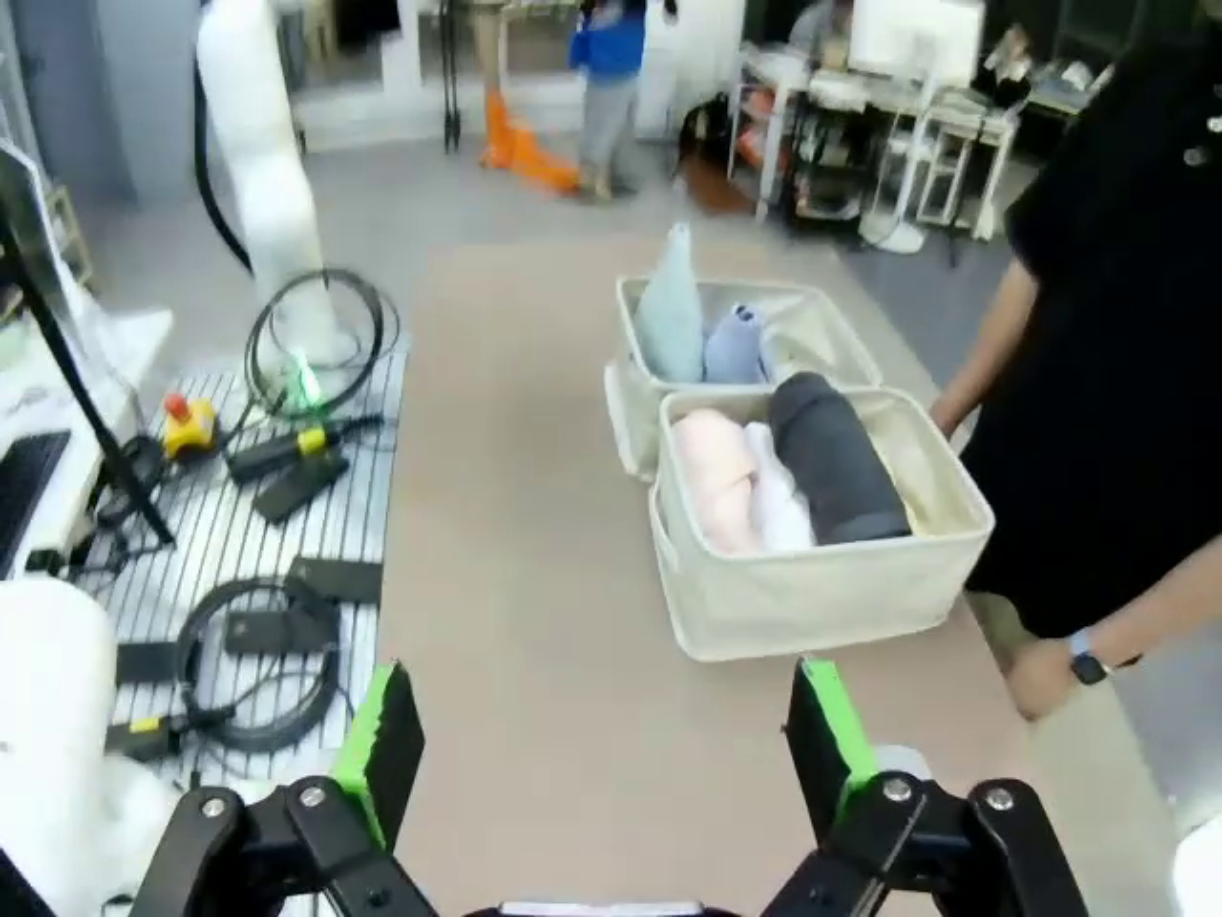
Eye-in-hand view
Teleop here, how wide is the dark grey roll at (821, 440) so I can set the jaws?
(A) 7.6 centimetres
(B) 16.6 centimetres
A
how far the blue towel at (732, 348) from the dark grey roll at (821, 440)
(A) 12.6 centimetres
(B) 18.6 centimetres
B
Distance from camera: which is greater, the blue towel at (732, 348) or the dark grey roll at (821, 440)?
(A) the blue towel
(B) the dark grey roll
A
